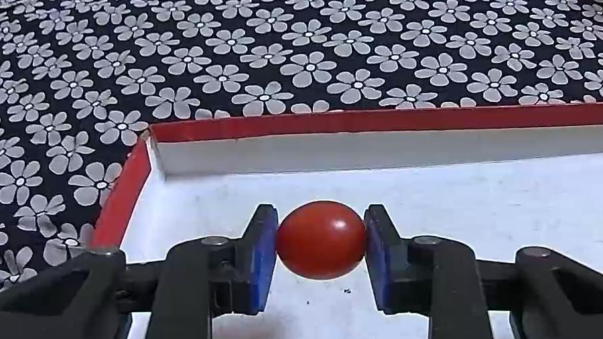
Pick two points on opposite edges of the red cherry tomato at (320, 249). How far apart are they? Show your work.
Real size ≈ 2.2 cm
Opposite edges: (320, 200), (320, 279)
Apparent size = 279 - 200 = 79 px
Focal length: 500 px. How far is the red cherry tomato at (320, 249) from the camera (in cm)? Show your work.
Depth = focal length × real size / apparent size = 500 × 2.2 / 79 = 13.9 cm
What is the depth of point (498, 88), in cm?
33.0
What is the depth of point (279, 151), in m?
0.253
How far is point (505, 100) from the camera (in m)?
0.315
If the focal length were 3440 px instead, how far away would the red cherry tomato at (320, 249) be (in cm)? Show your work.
Depth = focal length × real size / apparent size = 3440 × 2.2 / 79 = 95.8 cm
